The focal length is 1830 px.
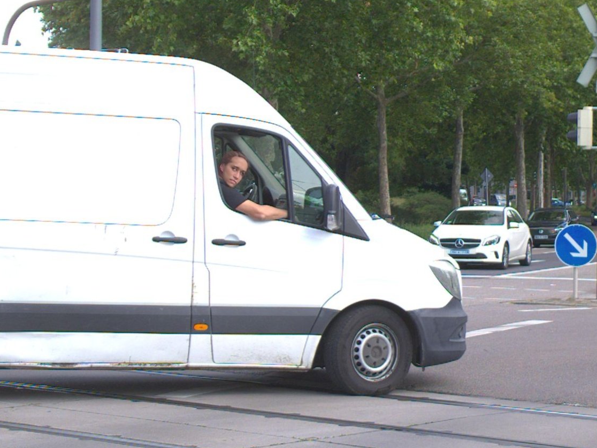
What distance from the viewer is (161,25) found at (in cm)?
4555

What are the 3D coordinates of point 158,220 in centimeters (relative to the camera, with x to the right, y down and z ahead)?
(-101, -3, 1320)

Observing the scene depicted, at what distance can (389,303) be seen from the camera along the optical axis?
13741 mm

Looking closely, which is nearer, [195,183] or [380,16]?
[195,183]

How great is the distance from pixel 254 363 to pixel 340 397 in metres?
0.70

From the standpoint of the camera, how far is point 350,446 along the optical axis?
36.7 feet

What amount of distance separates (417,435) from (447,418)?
79 centimetres

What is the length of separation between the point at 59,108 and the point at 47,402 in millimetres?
2096

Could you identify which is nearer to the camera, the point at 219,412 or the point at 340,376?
the point at 219,412

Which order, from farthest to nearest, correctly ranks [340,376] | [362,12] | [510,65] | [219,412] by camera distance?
[510,65]
[362,12]
[340,376]
[219,412]

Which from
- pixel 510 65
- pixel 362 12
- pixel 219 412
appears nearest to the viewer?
pixel 219 412

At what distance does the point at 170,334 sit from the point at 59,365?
0.86 m

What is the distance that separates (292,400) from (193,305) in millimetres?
1017

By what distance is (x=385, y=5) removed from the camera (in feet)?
151

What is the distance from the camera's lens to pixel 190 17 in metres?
45.5

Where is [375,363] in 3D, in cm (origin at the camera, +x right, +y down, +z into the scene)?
(58, 104, 1378)

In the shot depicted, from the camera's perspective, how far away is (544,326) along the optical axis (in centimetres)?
2066

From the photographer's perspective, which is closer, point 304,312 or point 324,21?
point 304,312

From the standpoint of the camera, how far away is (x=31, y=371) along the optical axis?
1308cm

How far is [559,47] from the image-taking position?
70.5 m

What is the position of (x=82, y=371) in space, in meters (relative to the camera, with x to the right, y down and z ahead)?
(-1.56, 1.05, 13.20)

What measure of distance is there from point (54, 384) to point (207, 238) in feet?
6.75

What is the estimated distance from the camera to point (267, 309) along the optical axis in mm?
13466
